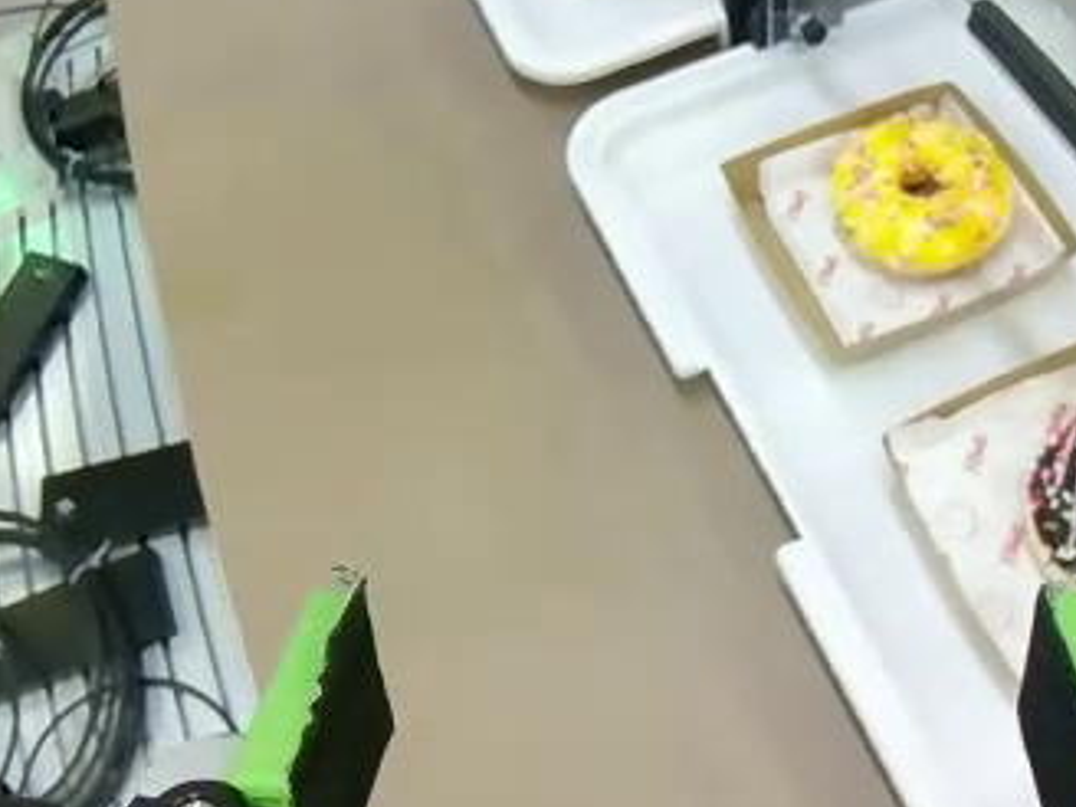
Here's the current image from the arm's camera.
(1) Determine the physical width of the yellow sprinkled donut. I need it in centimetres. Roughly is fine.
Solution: 9 cm.
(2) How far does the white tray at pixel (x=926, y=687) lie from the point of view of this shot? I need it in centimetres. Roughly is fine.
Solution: 48 cm.
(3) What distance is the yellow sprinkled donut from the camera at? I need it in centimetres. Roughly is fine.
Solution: 62 cm.
